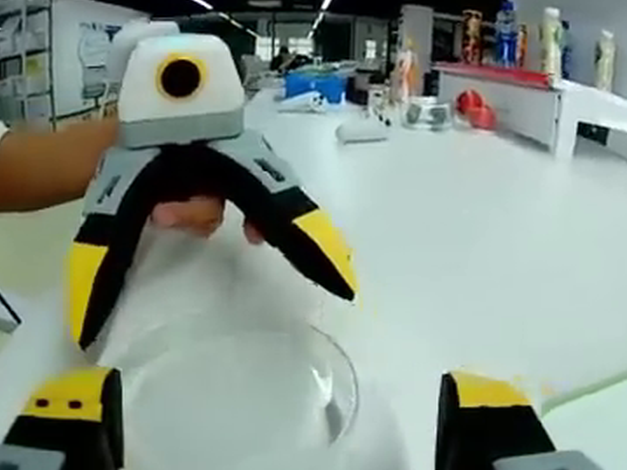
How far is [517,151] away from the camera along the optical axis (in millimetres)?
664

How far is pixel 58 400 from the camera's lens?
0.227 feet

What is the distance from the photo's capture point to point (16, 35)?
2.939 m

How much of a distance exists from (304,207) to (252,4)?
21.940 feet

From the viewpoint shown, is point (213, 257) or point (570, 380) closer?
point (570, 380)

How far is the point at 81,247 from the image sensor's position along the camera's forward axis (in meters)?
0.143

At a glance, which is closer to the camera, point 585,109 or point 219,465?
point 219,465

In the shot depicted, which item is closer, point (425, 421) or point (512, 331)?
point (425, 421)

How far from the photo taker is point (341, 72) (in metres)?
1.166

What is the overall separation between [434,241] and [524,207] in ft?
0.561

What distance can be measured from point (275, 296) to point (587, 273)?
0.259 meters

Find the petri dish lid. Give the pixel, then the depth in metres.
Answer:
[227, 400], 0.151 metres

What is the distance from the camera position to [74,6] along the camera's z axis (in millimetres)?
4111

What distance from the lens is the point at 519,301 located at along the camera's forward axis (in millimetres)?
221

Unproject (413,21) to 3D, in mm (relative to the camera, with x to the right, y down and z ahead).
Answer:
(1948, -3921, 5889)

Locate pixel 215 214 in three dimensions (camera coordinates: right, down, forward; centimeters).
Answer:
(-6.4, -1.3, 23.7)

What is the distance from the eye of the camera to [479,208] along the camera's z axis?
0.369 metres

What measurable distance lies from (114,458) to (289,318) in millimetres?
142
